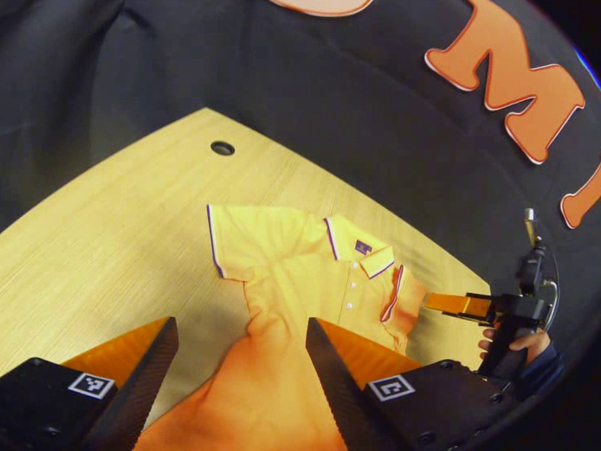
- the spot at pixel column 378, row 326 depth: 43 cm
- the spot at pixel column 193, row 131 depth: 56 cm
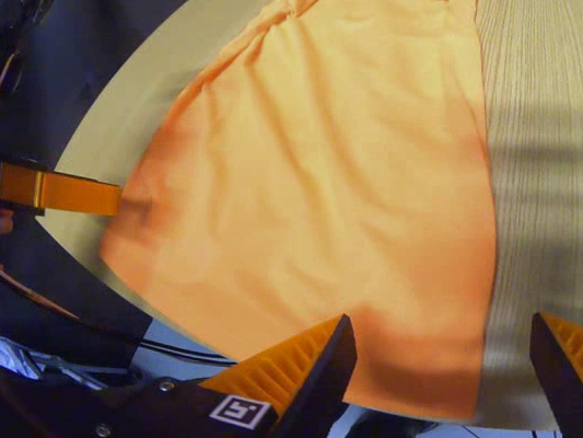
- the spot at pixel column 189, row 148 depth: 30 cm
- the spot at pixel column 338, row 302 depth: 19 cm
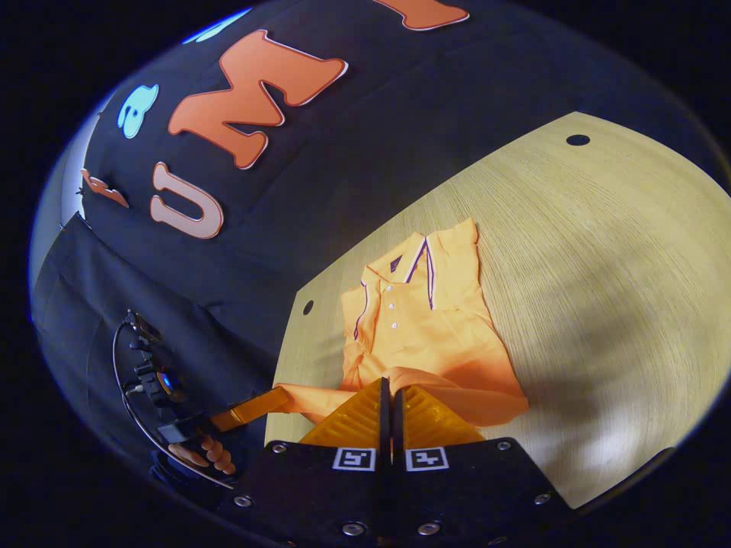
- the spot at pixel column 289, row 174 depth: 51 cm
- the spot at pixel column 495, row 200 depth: 37 cm
